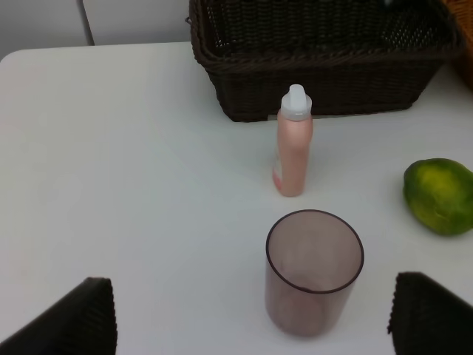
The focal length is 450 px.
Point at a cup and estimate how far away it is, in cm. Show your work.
Pixel: (314, 251)
Edges: (313, 335), (315, 210)
Size in pixels = √((315 - 313)² + (335 - 210)²) = 125 px
Real size ≈ 10.3 cm
Depth = focal length × real size / size in pixels = 450 × 10.3 / 125 = 37.1 cm
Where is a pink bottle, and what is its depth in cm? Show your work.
Pixel: (294, 118)
Edges: (277, 139), (310, 142)
Size in pixels = √((310 - 277)² + (142 - 139)²) = 33 px
Real size ≈ 3.2 cm
Depth = focal length × real size / size in pixels = 450 × 3.2 / 33 = 43.6 cm
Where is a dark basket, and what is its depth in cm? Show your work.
Pixel: (362, 58)
Edges: (197, 60), (444, 60)
Size in pixels = 444 - 197 = 247 px
Real size ≈ 26.1 cm
Depth = focal length × real size / size in pixels = 450 × 26.1 / 247 = 47.6 cm
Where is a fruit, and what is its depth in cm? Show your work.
Pixel: (437, 184)
Edges: (438, 158), (438, 233)
Size in pixels = 233 - 158 = 75 px
Real size ≈ 7.2 cm
Depth = focal length × real size / size in pixels = 450 × 7.2 / 75 = 43.2 cm
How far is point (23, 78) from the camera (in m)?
0.59
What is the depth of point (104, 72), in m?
0.60
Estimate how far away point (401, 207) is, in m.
0.46
